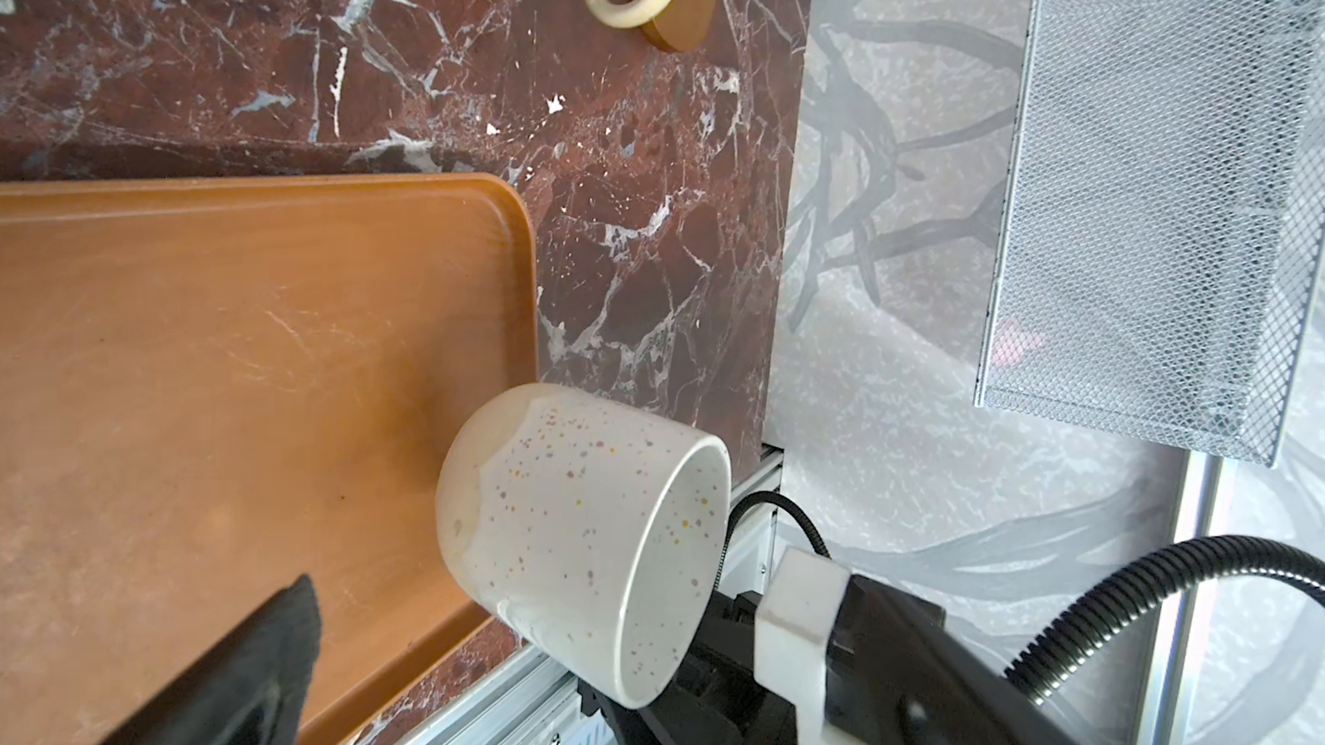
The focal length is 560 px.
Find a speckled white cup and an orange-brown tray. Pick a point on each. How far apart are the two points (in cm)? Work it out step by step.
Speckled white cup: pixel (580, 489), depth ≈ 18.7 cm
Orange-brown tray: pixel (135, 395), depth ≈ 17.7 cm
Difference in the image plane ≈ 14.3 cm
Depth difference = 18.7 − 17.7 = 1.0 cm
Distance = √(difference in the image plane² + depth difference²) = √(14.3² + 1.0²) = 14.3 cm
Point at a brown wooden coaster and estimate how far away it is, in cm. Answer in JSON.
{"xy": [679, 27], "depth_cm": 38.8}
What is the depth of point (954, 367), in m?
0.61
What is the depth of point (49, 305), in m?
0.16
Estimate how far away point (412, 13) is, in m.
0.24
